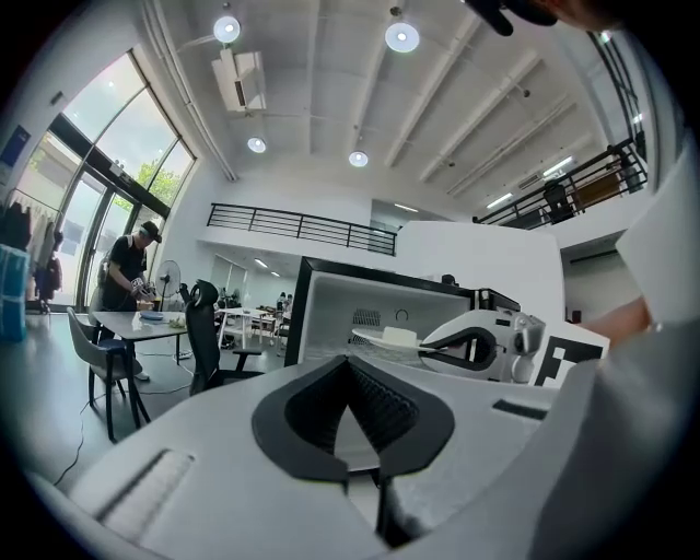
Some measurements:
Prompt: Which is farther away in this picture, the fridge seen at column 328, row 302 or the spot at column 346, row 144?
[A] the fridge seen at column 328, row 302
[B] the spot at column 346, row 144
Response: [B] the spot at column 346, row 144

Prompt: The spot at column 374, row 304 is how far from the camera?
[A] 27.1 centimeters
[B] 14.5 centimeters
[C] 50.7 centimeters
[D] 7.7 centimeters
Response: [C] 50.7 centimeters

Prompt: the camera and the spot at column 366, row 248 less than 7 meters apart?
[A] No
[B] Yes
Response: [B] Yes

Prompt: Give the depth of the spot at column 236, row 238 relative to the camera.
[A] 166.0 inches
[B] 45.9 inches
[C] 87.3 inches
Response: [A] 166.0 inches

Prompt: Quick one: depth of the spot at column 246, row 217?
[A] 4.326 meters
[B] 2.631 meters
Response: [A] 4.326 meters

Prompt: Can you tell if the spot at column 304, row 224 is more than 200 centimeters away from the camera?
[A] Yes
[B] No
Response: [A] Yes

